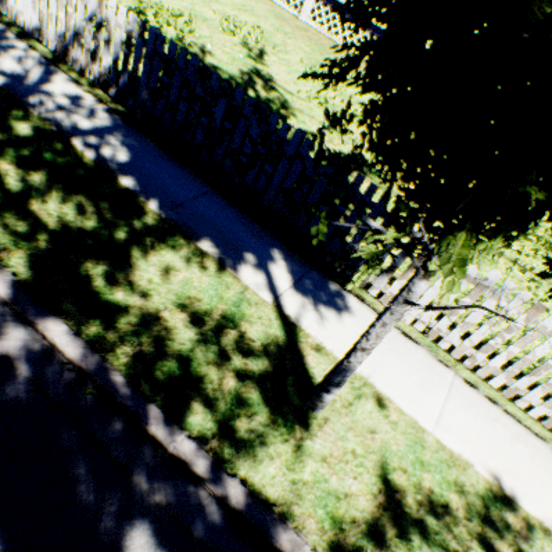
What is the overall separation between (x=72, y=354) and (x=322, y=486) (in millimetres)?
2445

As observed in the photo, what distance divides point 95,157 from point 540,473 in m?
6.51

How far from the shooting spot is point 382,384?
491 cm

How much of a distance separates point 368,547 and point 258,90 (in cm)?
889

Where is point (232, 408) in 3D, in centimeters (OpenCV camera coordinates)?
(-40, 122, 391)

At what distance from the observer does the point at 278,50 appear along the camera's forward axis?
40.6 feet

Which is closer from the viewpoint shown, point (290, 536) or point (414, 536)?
point (290, 536)

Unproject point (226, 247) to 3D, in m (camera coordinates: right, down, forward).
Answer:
(-0.62, -0.32, 5.54)

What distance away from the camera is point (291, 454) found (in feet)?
12.5

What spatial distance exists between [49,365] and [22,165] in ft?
8.79

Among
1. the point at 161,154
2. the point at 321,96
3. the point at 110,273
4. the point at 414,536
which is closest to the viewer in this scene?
the point at 414,536

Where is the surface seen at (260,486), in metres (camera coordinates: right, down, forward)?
(-0.14, 1.74, 3.49)

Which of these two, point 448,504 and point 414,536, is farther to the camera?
point 448,504

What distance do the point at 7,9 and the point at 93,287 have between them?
21.6 ft

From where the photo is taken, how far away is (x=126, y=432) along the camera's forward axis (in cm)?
348

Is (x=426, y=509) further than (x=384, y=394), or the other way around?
(x=384, y=394)

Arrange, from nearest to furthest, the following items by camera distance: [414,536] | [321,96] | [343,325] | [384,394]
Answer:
[414,536] < [384,394] < [343,325] < [321,96]

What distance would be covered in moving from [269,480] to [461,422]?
2.58 m

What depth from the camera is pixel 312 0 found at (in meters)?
15.1

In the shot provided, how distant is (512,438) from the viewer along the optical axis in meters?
5.14

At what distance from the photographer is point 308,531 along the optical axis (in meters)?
3.37

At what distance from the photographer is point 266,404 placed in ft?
13.4

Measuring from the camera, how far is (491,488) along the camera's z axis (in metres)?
4.46
